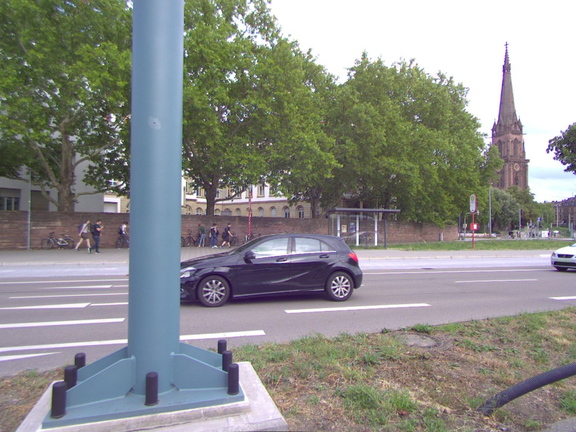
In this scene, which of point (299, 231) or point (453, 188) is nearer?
point (299, 231)

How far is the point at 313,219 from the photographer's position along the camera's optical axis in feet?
105

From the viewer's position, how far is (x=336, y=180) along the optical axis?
117 ft

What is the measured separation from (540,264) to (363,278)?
42.4ft

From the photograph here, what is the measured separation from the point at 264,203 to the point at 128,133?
199ft

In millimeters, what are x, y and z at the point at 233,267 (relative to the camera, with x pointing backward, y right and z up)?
(-7214, -1108, -1012)

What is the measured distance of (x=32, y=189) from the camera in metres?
28.5

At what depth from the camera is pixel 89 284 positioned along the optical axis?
9788 mm

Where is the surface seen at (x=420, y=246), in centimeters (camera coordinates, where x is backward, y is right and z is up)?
(-2325, 858, -192)

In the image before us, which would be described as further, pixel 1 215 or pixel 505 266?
pixel 1 215

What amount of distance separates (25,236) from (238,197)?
47.4 m

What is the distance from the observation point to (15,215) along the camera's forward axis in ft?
65.3

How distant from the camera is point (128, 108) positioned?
2164 mm

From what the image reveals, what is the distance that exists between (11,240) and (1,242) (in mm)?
472

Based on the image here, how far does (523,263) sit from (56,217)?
999 inches

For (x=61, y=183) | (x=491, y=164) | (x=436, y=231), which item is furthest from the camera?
(x=436, y=231)

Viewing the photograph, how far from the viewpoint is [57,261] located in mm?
15184

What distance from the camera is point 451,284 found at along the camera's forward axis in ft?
31.5

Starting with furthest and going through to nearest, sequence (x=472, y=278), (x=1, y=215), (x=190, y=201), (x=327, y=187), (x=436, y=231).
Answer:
1. (x=190, y=201)
2. (x=436, y=231)
3. (x=327, y=187)
4. (x=1, y=215)
5. (x=472, y=278)

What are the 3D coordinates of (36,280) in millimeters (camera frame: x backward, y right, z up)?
(-10506, -7641, -1879)

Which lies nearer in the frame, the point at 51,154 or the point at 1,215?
the point at 1,215

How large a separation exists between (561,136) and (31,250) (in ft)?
143

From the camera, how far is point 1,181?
87.7 ft
